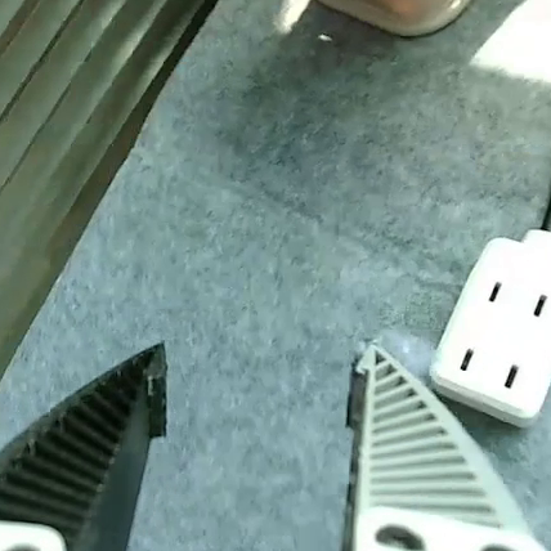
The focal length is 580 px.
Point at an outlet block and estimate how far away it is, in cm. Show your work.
Pixel: (507, 331)
Opposite edges: (476, 408), (549, 232)
Size in the image = √((549 - 476)² + (408 - 232)²) = 191 px
Physical size ≈ 5.9 cm
Distance from the camera = focal length · physical size / size in the image = 580 · 5.9 / 191 = 17.9 cm
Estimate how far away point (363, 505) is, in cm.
8.0
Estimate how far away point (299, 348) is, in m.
0.214
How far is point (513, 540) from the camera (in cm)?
6.9
